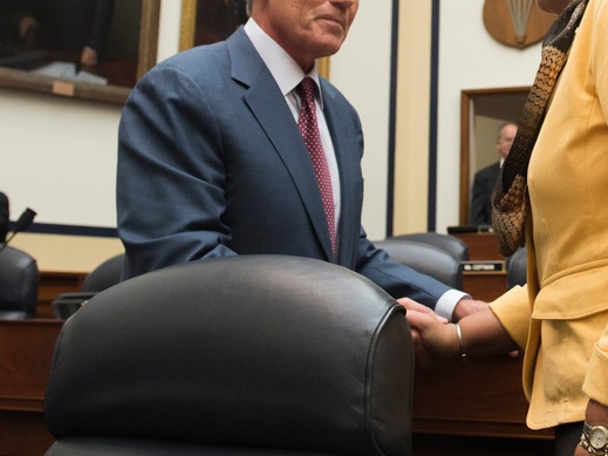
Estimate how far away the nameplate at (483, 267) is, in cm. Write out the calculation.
Edge pixels: (461, 267), (505, 267)
Real span ~ 17.9 cm
Span in pixels = 505 - 461 = 44 px
Focal length ~ 1040 px
Distance = focal length * real span / span in pixels = 1040 * 17.9 / 44 = 423.1 cm
